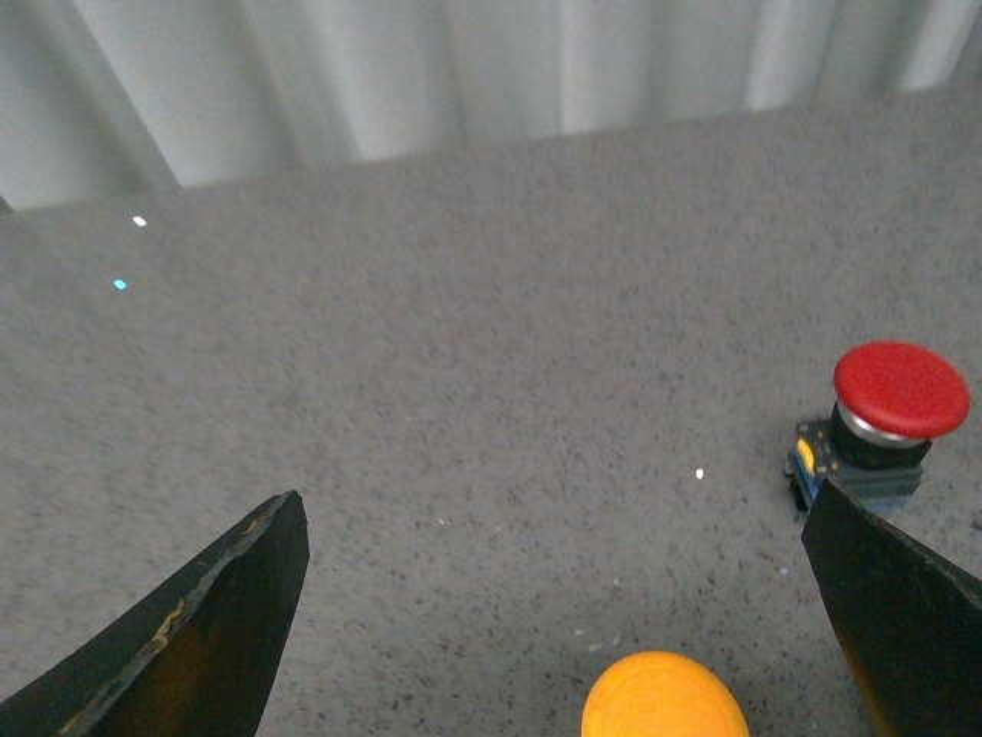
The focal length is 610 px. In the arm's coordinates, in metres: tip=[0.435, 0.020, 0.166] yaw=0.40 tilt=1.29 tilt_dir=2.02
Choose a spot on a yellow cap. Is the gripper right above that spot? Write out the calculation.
Yellow cap: at (660, 694)
Where the gripper would land: (568, 734)
Error right in the image ≈ 0.023 m
Error up in the image ≈ -0.009 m (as if seen from straight overhead; perspective puts the point's pixel above the landing spot)
Image right, in the arm's axes = (cos(yaw), sin(yaw)) = (cos(0.40), sin(0.40)) = (0.921, 0.389)
Image up, in the arm's axes = (-sin(yaw), cos(yaw)) = (-0.389, 0.921)
Move = error right * image right + error up * image up = 0.023 * (0.921, 0.389) + (-0.009) * (-0.389, 0.921) = (0.025, 0.001) m
Goal = tip + move = (0.435, 0.020) + (0.025, 0.001) = (0.460, 0.021) m
Distance to move = sqrt(0.025^2 + 0.001^2) = 0.025 m
Lined up (within 0.02 m)? 0.025 >= 0.02, so no
